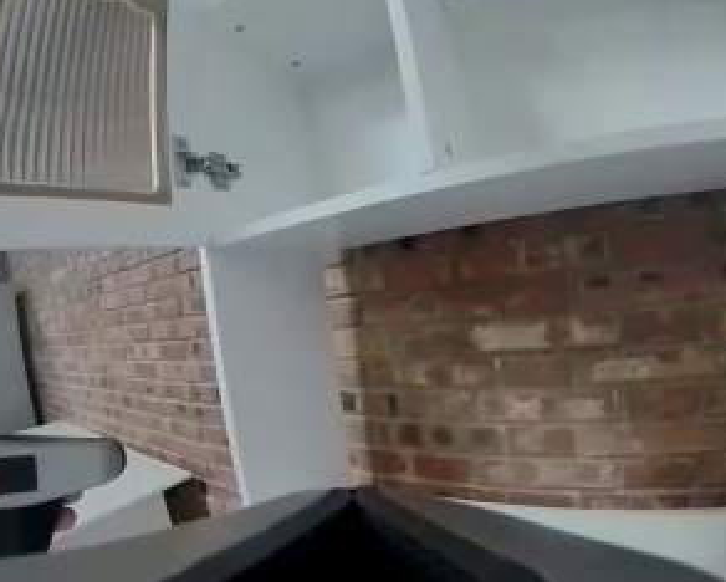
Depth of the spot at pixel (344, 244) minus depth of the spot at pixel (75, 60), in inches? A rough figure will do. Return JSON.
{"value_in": 12}
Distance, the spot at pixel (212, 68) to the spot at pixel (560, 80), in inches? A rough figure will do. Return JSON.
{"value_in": 18}
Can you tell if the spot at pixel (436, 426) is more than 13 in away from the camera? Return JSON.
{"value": true}
